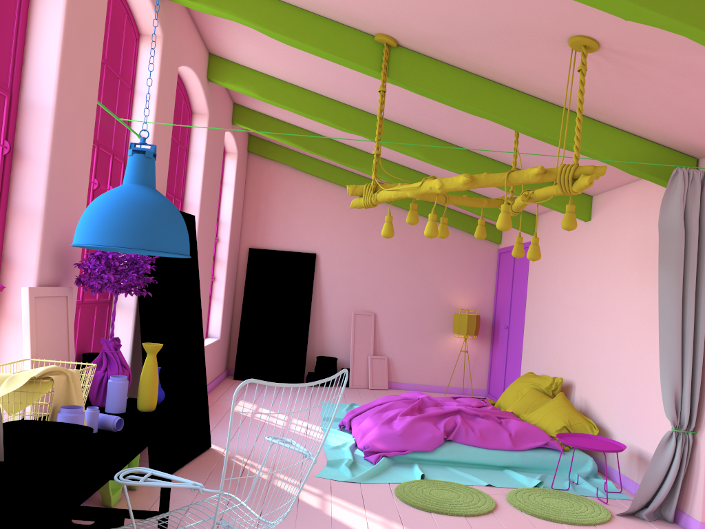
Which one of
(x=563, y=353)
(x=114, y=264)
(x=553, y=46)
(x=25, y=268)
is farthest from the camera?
(x=563, y=353)

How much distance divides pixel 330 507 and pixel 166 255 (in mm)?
2446

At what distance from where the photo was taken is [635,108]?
4534mm

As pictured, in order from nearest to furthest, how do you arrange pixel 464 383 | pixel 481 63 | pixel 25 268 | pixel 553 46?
pixel 25 268 < pixel 553 46 < pixel 481 63 < pixel 464 383

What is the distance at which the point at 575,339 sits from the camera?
7.10m

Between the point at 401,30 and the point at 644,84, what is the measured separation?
5.83 feet

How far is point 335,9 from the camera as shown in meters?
4.70

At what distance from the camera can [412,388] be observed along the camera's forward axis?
10.5 meters

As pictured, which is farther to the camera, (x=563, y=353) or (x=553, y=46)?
(x=563, y=353)

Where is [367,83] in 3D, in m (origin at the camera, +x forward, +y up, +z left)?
(6.00, 1.85, -0.15)

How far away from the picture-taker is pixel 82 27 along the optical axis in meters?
3.53

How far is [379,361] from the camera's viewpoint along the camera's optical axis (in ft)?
34.1

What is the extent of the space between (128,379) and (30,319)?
0.71 metres

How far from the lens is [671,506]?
15.7ft

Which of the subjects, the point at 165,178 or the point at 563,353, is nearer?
the point at 165,178

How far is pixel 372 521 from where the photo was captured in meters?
4.32

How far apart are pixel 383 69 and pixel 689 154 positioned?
2.59 metres

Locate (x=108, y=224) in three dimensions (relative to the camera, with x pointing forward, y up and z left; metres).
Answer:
(2.60, 0.20, 1.04)

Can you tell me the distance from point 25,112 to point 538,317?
687cm

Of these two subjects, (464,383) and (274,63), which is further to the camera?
(464,383)

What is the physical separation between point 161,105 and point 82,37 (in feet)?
5.46

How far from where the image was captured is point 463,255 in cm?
1064

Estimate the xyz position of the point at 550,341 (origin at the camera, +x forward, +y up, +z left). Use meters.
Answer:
(7.88, -0.90, -2.56)
